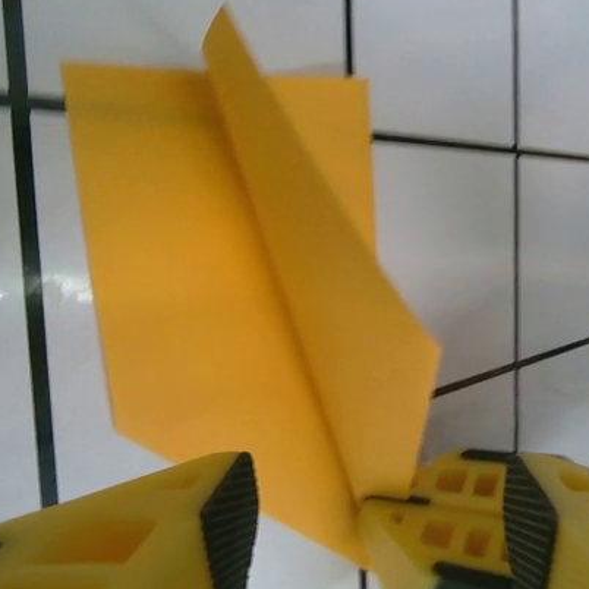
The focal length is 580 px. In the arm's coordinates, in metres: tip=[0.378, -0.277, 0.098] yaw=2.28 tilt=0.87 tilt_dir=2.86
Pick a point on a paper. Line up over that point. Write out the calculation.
Paper: at (260, 334)
Where the gripper would land: (153, 389)
Error right in the picture ≈ 0.032 m
Error up in the picture ≈ 0.012 m
Picture right, in the arm's axes = (cos(yaw), sin(yaw)) = (cos(2.28), sin(2.28)) = (-0.651, 0.759)
Picture up, in the arm's axes = (-sin(yaw), cos(yaw)) = (-0.759, -0.651)
Move = error right * picture right + error up * picture up = 0.032 * (-0.651, 0.759) + 0.012 * (-0.759, -0.651) = (-0.030, 0.016) m
Goal = tip + move = (0.378, -0.277) + (-0.030, 0.016) = (0.348, -0.261) m
Distance to move = sqrt((-0.030)^2 + 0.016^2) = 0.034 m
Lined up to begin with (within 0.02 m)? 0.034 >= 0.02, so no
